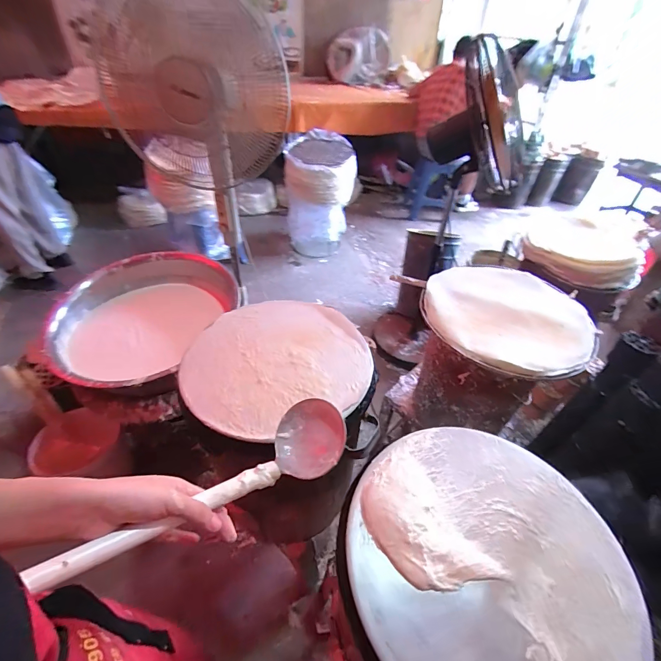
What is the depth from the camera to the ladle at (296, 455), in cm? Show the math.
Opposite edges: (32, 592), (335, 406)
Actual span across the line of sight ≈ 37.4 cm
Span in the image = √((335 − 32)² + (592 − 406)²) = 356 px
Focal length ≈ 350 px
Distance = focal length × actual span / span in the image = 350 × 37.4 / 356 = 36.8 cm
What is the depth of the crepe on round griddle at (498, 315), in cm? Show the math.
Opposite edges: (424, 290), (594, 350)
Actual span across the line of sight ≈ 44.1 cm
Span in the image = √((594 − 424)² + (350 − 290)²) = 180 px
Distance = focal length × actual span / span in the image = 350 × 44.1 / 180 = 85.8 cm
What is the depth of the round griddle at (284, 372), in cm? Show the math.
Opposite edges: (177, 378), (376, 378)
Actual span across the line of sight ≈ 40.6 cm
Span in the image = 376 − 177 = 199 px
Distance = focal length × actual span / span in the image = 350 × 40.6 / 199 = 71.4 cm
